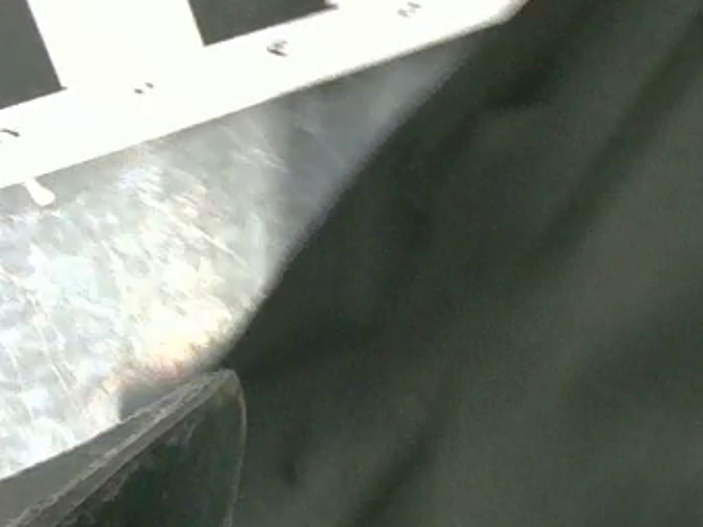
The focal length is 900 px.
Prompt: distance camera pixel (300,135)
(Unit: centimetres)
Response: Measured from the camera, pixel (300,135) is 25.6cm away.

Prompt: I'd like the distance from the camera to pixel (131,65). (Unit: centimetres)
Response: The depth of pixel (131,65) is 24.7cm.

Prompt: What's the depth of pixel (176,11) in this frame? (Unit: centimetres)
Response: The camera is separated from pixel (176,11) by 24.6cm.

Prompt: Give me the depth of pixel (335,180). (Unit: centimetres)
Response: In camera coordinates, pixel (335,180) has a depth of 25.8cm.

Prompt: Taking pixel (218,387) as the closer one, how much farther is pixel (118,108)? (Unit: centimetres)
Response: Along the viewing axis, pixel (118,108) lies beyond pixel (218,387) by 10.5cm.

Prompt: Report the depth value at pixel (114,356). (Unit: centimetres)
Response: From the lens, pixel (114,356) is about 26.6cm away.

Prompt: How far apart, point to point, are pixel (176,11) and pixel (218,387)? (Unit: centimetres)
Response: Pixel (176,11) and pixel (218,387) are 13.5cm apart.

Prompt: How far is pixel (335,180) away from pixel (118,108)? (Unit: centimetres)
Response: The segment joining pixel (335,180) and pixel (118,108) has a length of 5.9cm.

